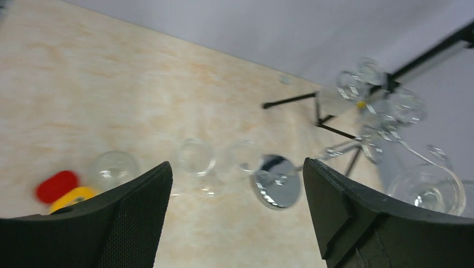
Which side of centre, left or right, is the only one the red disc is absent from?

right

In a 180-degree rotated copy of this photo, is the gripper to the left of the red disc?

yes

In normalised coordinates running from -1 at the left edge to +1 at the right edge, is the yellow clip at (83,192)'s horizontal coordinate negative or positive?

negative

